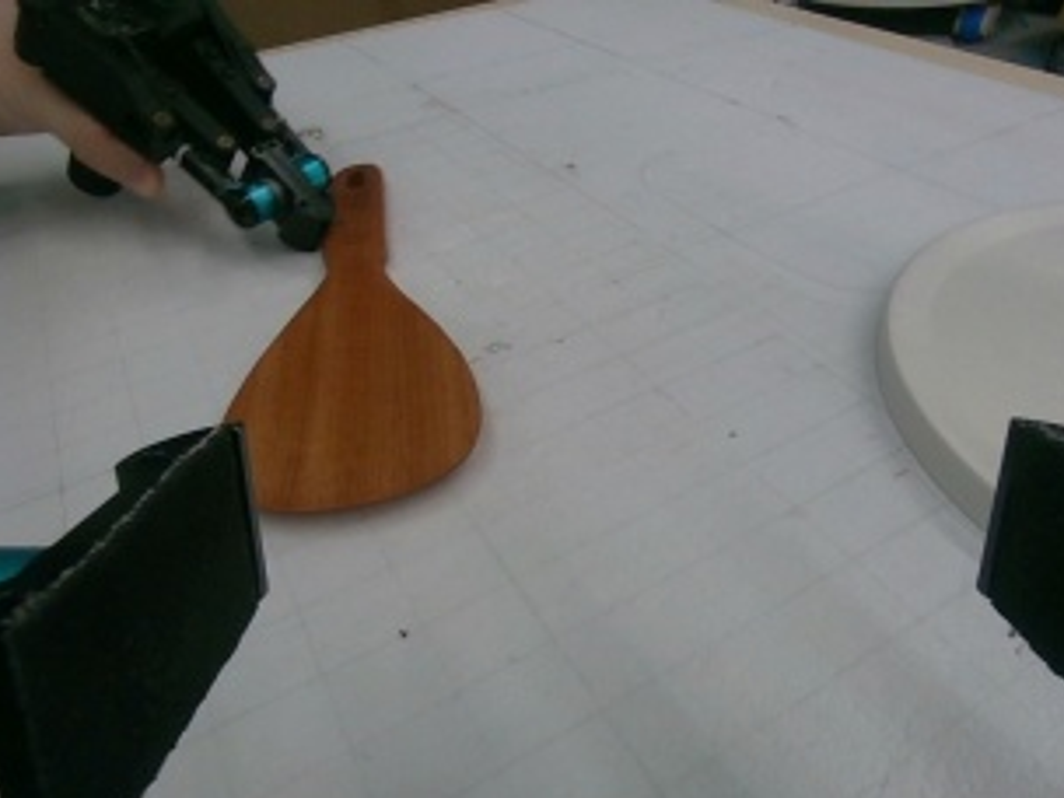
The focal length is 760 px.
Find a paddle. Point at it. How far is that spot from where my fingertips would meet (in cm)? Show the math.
Where the fingertips would meet: at (598, 463), depth ≈ 11.2 cm
Paddle: at (355, 407), depth ≈ 22.6 cm
Ahead = object depth - fingertip depth = 22.6 - 11.2 = 11.4 cm
Right of the fingertips ≈ -6.3 cm
Down from the fingertips ≈ -1.0 cm
Distance = sqrt(ahead^2 + right^2 + down^2) = sqrt(11.4^2 + (-6.3)^2 + (-1.0)^2) = 13.1 cm
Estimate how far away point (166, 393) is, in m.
0.247
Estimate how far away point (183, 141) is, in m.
0.286
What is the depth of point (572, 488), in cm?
20.4
